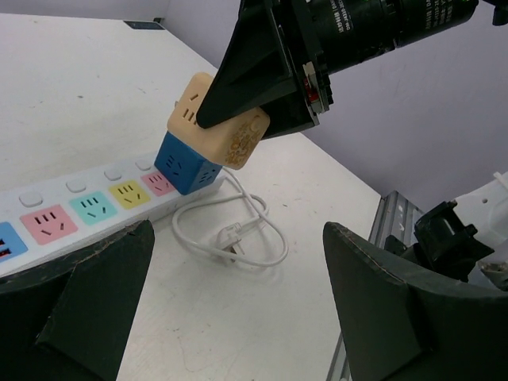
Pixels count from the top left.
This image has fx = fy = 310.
How far must the end effector move forward until its tips are level with the tan cube plug seen at (x=228, y=143)? -> Still 100 mm.
Could you estimate how far the blue cube plug seen at (x=182, y=166) is from the fingertips of the gripper? -> Estimated at 222 mm.
left or right for the tan cube plug seen at (x=228, y=143) -> left
Robot, is the white power strip under 100 mm from your finger tips? Return a boolean. -> false
